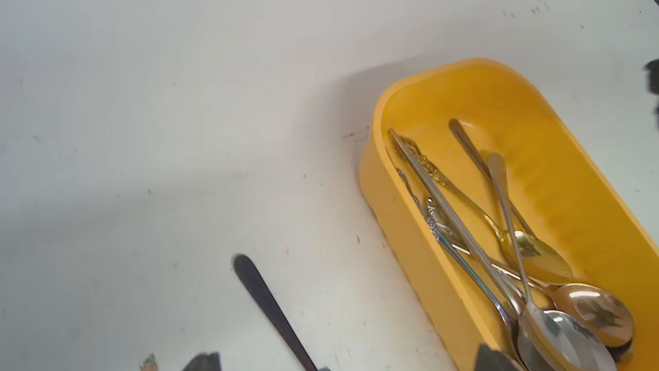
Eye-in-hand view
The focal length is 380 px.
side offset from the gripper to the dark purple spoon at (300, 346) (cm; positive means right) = -2
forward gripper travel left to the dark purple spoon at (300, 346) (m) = 0.10
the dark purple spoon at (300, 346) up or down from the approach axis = down
